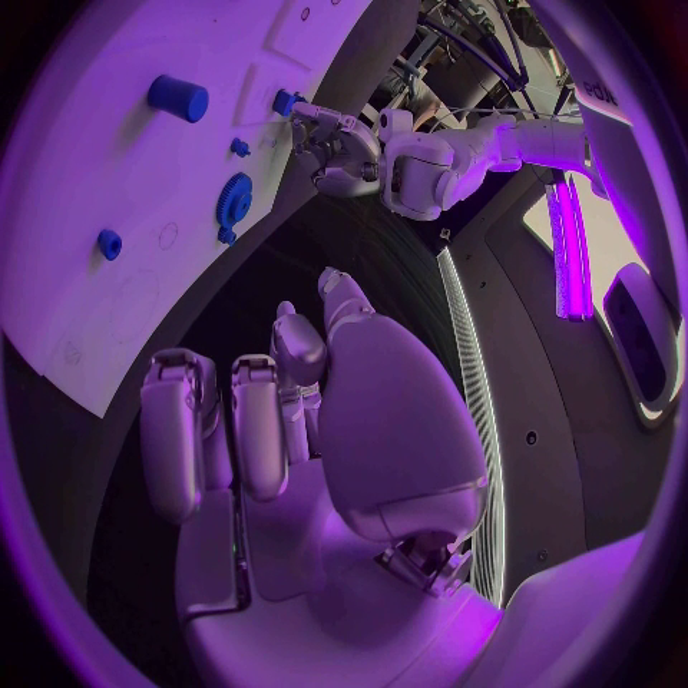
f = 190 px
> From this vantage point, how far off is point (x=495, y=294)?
1.57 m
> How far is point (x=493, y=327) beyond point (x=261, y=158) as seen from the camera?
1.26 m
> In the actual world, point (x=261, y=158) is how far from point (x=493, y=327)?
2.00 m
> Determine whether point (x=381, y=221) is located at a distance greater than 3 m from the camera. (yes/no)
No
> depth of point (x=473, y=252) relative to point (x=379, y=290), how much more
0.79 m
